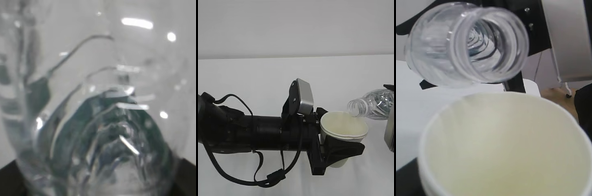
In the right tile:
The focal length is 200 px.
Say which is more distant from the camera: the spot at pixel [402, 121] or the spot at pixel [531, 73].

the spot at pixel [531, 73]

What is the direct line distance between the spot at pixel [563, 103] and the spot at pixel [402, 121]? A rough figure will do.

7 ft

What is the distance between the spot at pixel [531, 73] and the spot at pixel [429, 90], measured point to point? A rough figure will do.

6 ft

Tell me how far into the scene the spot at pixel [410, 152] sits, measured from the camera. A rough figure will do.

1 ft

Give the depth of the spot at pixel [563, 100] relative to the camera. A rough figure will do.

7 ft

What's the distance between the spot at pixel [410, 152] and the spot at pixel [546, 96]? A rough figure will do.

7 ft

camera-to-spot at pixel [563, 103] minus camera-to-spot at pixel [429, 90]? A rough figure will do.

6 ft

